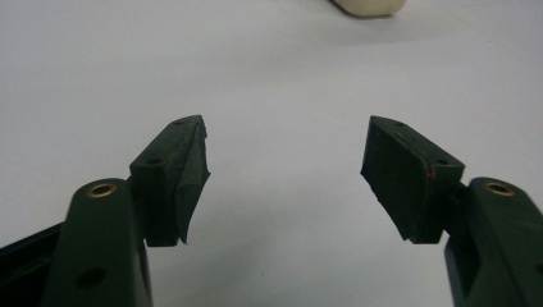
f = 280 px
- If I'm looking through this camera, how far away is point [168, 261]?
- ~11.6 cm
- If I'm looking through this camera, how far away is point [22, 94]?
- ~15.8 cm
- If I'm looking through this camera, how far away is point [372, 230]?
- ~14.3 cm
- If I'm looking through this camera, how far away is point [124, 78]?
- ~18.2 cm
